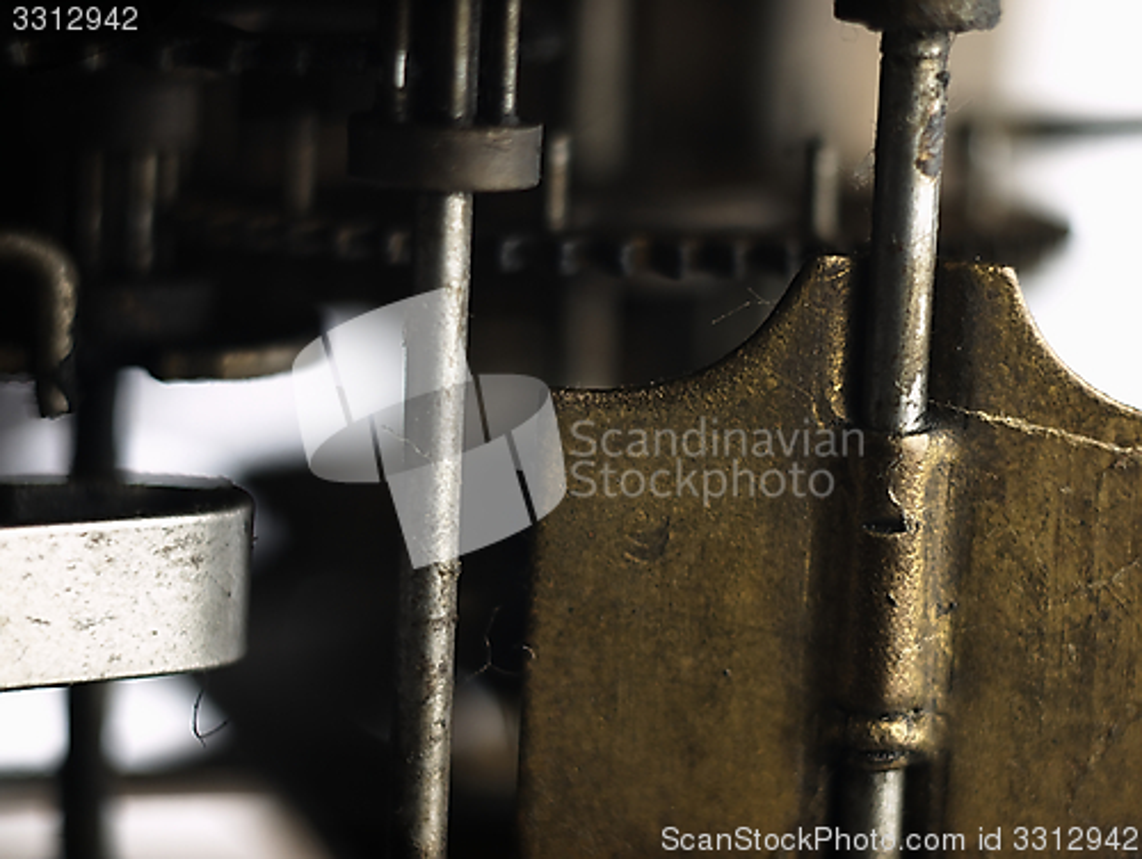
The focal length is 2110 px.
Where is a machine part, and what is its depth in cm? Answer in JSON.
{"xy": [567, 247], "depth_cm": 8.3}
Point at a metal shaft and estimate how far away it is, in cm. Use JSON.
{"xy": [903, 229], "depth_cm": 6.9}
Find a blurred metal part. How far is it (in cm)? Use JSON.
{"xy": [444, 156], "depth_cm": 6.9}
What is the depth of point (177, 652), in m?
0.071
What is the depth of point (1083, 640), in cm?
7.2
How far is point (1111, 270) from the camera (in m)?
0.090
